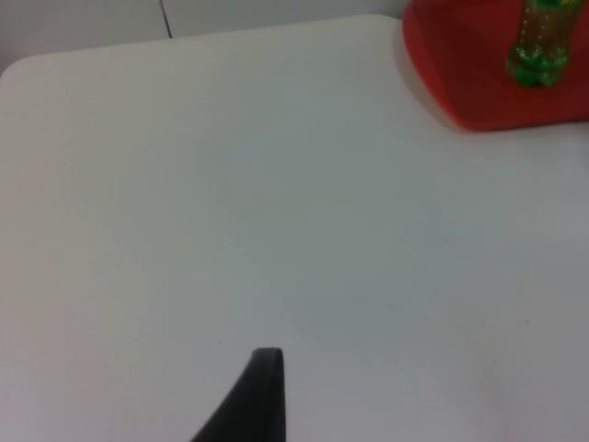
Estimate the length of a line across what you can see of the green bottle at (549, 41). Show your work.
Physical size ~ 5.4 cm
Opposite edges: (518, 33), (569, 47)
Size in the image = sqrt((569 - 518)**2 + (47 - 33)**2) = 53 px
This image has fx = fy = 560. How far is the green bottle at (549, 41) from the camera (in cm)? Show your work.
Depth = focal length * physical size / size in the image = 560 * 5.4 / 53 = 57.1 cm
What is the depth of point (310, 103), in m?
0.64
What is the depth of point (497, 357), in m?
0.42
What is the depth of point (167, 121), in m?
0.63
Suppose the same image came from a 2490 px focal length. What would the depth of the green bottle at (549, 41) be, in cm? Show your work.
Depth = focal length * physical size / size in the image = 2490 * 5.4 / 53 = 253.7 cm
